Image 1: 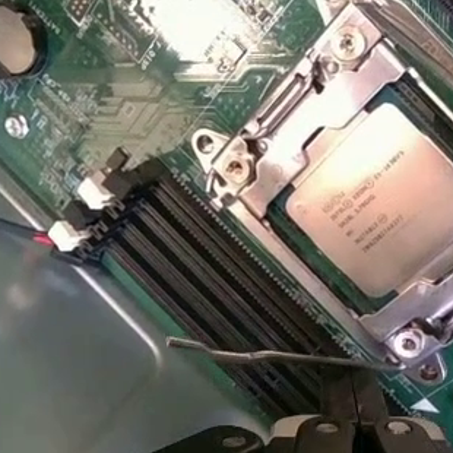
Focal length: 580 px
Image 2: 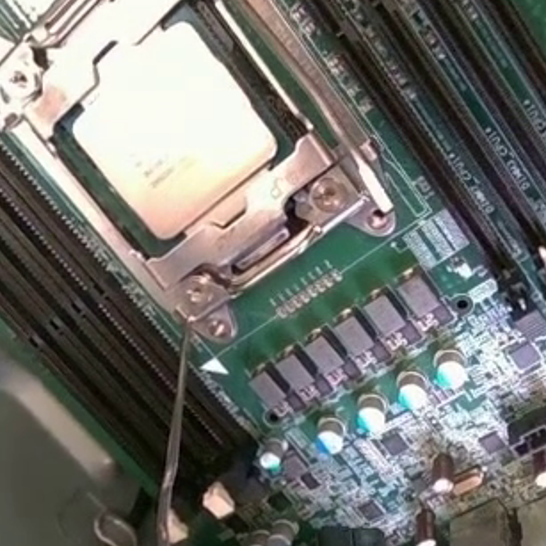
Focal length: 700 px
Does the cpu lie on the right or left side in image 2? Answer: left
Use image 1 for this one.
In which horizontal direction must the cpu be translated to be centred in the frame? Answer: left
